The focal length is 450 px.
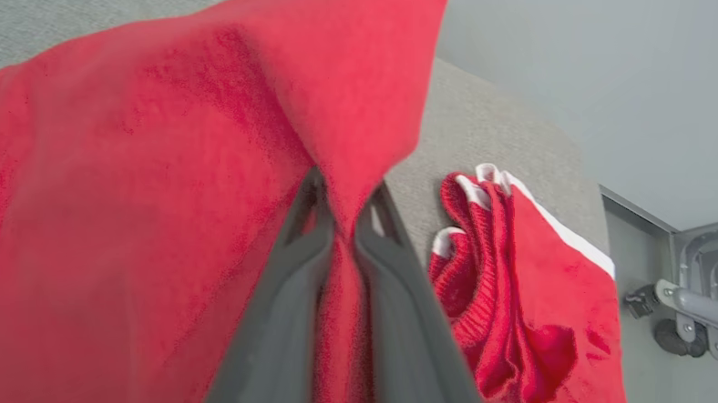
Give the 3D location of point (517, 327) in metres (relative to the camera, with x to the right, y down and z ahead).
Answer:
(0.079, 0.062, 0.231)

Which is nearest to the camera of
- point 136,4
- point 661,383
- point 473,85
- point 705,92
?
point 136,4

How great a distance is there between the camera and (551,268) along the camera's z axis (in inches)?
10.70

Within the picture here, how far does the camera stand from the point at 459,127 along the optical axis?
1.124 feet

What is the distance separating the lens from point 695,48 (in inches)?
21.97

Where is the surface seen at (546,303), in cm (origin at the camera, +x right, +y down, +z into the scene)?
(9.8, 5.3, 24.2)

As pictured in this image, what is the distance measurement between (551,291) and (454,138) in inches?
5.15

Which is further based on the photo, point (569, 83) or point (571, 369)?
point (569, 83)

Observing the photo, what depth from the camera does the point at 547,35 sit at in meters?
0.590

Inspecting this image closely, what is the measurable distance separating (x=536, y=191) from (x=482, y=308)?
0.158m

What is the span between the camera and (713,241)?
0.813m

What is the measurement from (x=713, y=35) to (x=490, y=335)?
1.816 ft

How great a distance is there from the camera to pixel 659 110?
0.662 metres

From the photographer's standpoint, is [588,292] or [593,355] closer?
[593,355]

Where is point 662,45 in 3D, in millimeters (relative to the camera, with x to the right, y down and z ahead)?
(395, -203, 564)

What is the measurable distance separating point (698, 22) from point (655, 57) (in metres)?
0.067

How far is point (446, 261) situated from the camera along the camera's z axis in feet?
0.906

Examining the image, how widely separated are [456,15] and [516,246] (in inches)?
17.40

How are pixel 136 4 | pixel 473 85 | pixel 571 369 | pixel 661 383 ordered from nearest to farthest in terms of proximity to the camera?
pixel 571 369
pixel 136 4
pixel 473 85
pixel 661 383

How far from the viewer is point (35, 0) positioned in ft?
0.751

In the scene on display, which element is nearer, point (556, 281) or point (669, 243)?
point (556, 281)

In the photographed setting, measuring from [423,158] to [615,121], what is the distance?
0.543 meters

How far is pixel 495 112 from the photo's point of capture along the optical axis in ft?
1.243
